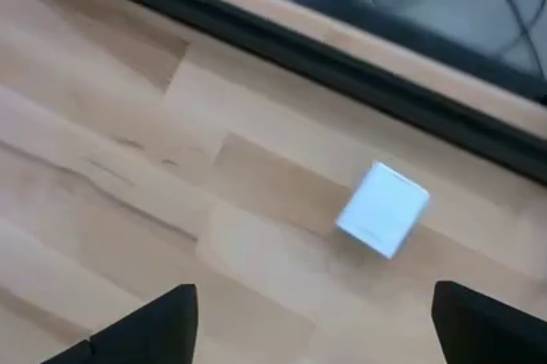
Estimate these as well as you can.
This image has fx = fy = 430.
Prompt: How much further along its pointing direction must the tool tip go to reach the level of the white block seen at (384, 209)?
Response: about 13.7 cm

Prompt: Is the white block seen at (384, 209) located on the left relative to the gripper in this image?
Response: nope

